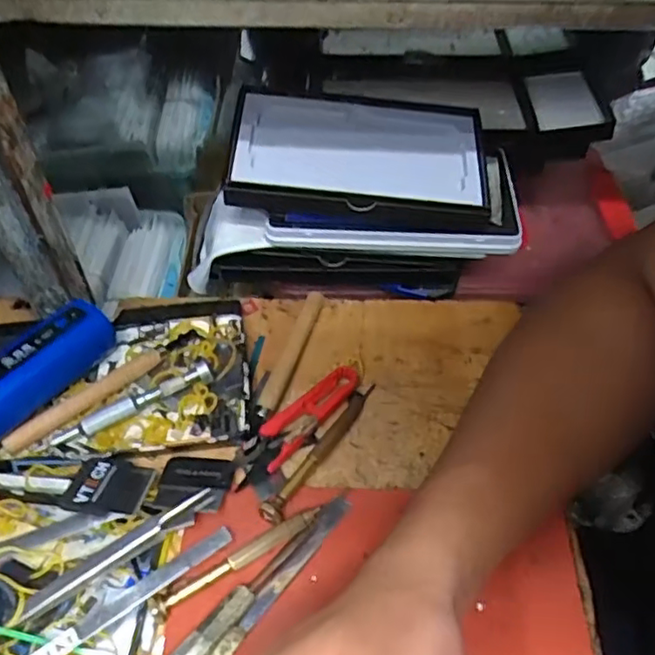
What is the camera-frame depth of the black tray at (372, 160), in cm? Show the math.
Edges: (229, 148), (485, 172)
Real size parallel to the image plane ≈ 18.2 cm
Size in pixels = √((485 - 229)² + (172 - 148)²) = 257 px
Focal length ≈ 640 px
Distance from the camera = focal length · real size / size in pixels = 640 · 18.2 / 257 = 45.3 cm
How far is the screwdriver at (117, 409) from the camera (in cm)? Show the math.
Edges: (44, 446), (210, 368)
Real size parallel to the image plane ≈ 10.8 cm
Size in pixels = √((210 - 44)² + (446 - 368)²) = 183 px
Distance from the camera = focal length · real size / size in pixels = 640 · 10.8 / 183 = 37.8 cm
